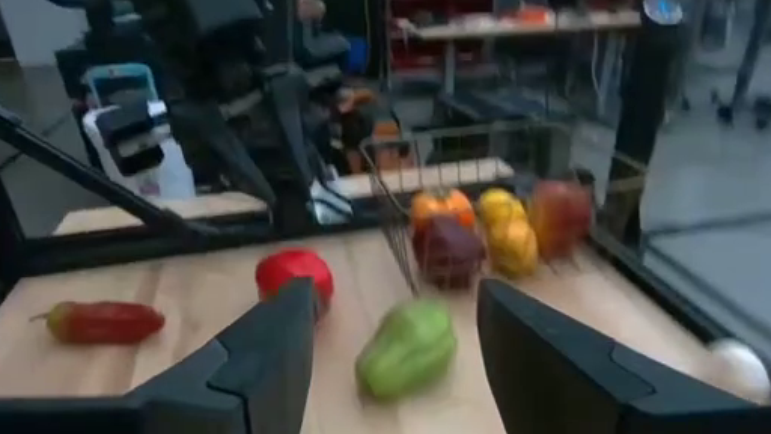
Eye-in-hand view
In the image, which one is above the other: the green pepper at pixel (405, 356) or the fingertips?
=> the fingertips
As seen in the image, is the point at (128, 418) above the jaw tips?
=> no
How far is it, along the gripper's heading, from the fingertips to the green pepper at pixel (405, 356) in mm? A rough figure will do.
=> roughly 250 millimeters
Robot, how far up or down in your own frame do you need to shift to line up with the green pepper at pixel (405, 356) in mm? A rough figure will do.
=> down by 203 millimeters
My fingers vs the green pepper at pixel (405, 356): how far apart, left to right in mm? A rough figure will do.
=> right by 32 millimeters
